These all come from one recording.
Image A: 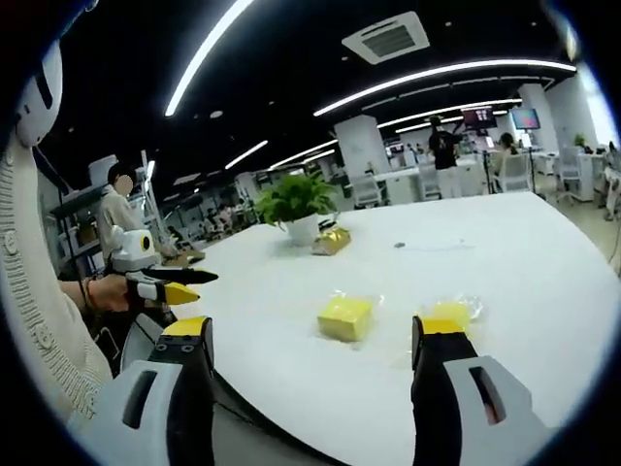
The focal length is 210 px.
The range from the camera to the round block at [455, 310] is 25cm.
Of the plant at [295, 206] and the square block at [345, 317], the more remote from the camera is the plant.
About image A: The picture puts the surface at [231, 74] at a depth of 205cm.
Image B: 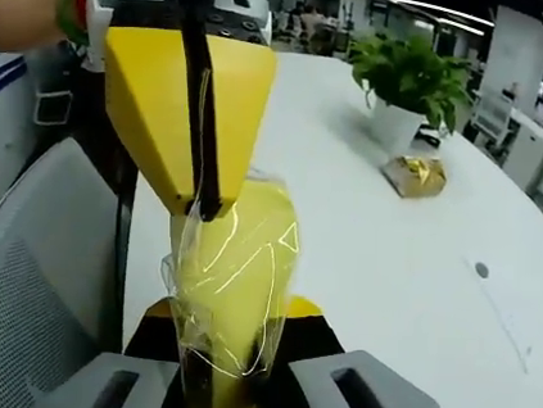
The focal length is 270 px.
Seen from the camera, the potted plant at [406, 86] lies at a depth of 51cm.
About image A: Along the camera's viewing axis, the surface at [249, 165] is 540cm out.
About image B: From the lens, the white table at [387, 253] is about 42cm away.
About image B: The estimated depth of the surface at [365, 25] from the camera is 455cm.
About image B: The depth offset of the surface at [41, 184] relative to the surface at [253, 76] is 16cm.
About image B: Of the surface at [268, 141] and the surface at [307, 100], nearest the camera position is the surface at [268, 141].
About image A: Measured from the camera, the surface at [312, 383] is 25cm away.
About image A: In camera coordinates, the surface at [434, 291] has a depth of 36cm.
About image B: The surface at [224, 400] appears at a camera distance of 6cm.
